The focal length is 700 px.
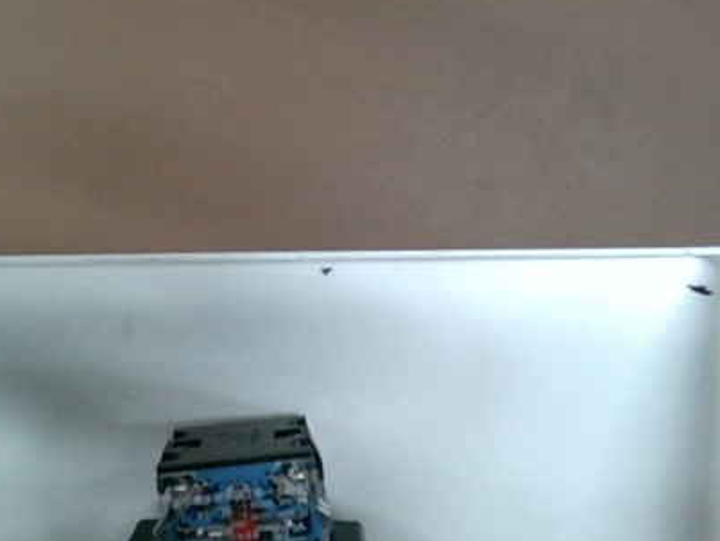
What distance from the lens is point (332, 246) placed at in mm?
378

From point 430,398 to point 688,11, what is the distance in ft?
0.975

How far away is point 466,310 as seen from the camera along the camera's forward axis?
0.580 feet

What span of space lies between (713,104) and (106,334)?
1.113ft

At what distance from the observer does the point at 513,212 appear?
380 mm

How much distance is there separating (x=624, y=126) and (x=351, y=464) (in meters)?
0.274

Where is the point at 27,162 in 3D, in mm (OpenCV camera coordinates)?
(-183, -60, 369)

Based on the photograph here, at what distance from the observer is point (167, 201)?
0.373m

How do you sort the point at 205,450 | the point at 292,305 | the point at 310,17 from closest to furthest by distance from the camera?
1. the point at 205,450
2. the point at 292,305
3. the point at 310,17

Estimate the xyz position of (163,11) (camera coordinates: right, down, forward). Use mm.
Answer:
(-104, -138, 367)

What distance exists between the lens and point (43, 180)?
37.0 centimetres

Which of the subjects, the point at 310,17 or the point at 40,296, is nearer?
the point at 40,296

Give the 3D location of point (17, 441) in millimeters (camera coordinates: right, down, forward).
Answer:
(-91, 45, 175)

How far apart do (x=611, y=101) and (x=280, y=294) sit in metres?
0.272

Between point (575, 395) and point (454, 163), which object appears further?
point (454, 163)

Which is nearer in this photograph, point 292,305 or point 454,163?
point 292,305

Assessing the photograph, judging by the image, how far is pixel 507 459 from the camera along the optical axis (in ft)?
0.602

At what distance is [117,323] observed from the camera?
0.555 feet

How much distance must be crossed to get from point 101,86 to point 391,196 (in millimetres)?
167

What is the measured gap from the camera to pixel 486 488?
184 millimetres

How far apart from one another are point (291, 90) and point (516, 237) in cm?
14.4

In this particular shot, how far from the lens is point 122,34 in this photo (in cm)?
36.7

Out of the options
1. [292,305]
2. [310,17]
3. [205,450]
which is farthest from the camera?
[310,17]
